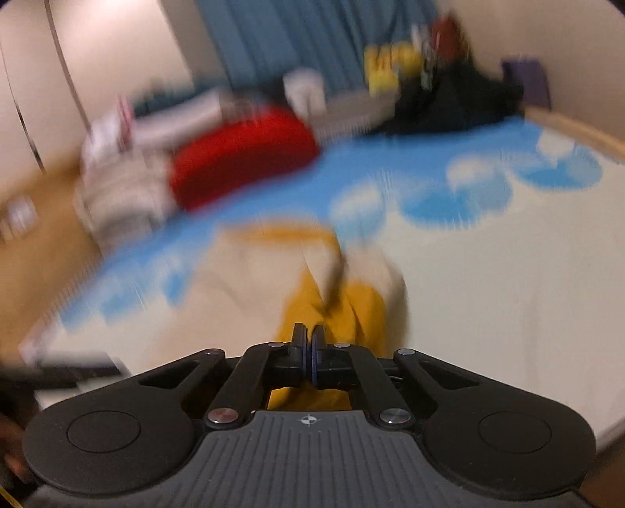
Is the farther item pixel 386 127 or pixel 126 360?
pixel 386 127

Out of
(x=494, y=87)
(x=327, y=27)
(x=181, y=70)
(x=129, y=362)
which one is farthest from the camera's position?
(x=327, y=27)

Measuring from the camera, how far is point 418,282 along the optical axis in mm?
396

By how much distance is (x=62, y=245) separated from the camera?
3.504 feet

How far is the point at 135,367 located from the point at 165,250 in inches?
21.46

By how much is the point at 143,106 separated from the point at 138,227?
1.922 ft

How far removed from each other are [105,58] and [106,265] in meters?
1.349

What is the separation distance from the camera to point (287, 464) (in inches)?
1.69

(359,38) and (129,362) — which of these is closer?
(129,362)

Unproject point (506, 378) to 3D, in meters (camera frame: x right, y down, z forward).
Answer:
(0.194, 0.115, 0.227)

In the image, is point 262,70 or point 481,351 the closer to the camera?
point 481,351

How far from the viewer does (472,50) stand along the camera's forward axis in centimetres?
105.6

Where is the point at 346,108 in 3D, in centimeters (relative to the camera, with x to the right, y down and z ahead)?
(17.9, -78.2, 134.7)

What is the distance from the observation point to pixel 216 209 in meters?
1.081

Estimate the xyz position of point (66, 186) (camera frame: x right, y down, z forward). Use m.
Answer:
(-1.327, -0.412, 1.139)

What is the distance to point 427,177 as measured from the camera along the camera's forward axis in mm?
645

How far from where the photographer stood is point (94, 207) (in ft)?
3.782

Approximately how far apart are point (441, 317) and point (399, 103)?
3.325 ft

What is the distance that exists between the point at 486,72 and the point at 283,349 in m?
1.140

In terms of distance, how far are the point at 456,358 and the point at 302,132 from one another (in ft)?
3.161

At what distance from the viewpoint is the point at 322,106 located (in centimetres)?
140.0

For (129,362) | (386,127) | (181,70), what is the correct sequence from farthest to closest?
(181,70), (386,127), (129,362)

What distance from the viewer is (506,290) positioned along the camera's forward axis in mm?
314
